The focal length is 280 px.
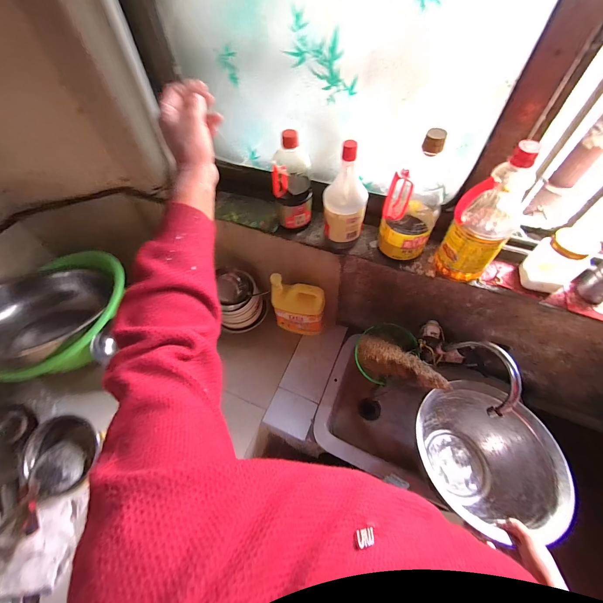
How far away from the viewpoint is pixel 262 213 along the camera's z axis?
0.722 m

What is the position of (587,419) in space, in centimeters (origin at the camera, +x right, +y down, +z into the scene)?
(78.0, 32.2, 75.3)

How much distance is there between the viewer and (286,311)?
0.761m

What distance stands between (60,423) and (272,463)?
0.681 m

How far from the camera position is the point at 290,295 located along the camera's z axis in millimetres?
718

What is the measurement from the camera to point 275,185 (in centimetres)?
59.5

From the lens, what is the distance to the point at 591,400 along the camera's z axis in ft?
2.329

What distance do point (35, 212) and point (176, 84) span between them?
0.696 metres

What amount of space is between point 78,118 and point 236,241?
449 millimetres

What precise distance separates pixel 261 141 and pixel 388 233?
37.2 cm

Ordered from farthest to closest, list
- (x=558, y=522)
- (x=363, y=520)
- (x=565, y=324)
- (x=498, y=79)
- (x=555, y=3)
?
(x=565, y=324)
(x=558, y=522)
(x=498, y=79)
(x=555, y=3)
(x=363, y=520)

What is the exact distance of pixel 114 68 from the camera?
20.79 inches

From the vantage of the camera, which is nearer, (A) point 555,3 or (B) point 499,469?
(A) point 555,3

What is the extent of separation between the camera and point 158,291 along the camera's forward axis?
322 mm

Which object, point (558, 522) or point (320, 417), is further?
point (320, 417)

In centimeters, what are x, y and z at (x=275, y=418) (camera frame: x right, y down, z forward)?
(-6.9, 31.7, 74.8)

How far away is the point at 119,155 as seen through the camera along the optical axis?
2.353ft

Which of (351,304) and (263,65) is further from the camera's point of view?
(351,304)

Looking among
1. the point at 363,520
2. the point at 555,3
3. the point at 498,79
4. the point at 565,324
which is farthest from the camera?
the point at 565,324

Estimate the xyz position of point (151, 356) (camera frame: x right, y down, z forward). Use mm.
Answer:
(-152, 56, 280)

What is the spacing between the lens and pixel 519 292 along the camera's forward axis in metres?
0.562

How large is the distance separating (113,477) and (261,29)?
664 millimetres

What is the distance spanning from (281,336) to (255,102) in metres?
0.619
